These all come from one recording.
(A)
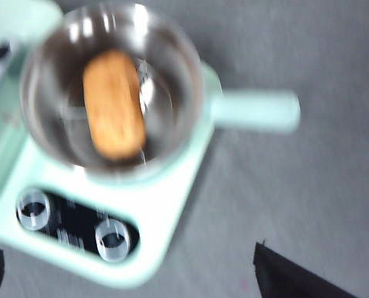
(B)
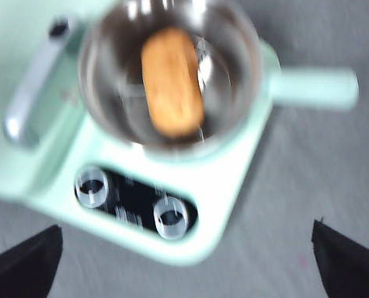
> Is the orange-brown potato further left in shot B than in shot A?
no
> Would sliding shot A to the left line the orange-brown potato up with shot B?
no
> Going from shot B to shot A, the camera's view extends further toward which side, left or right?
right
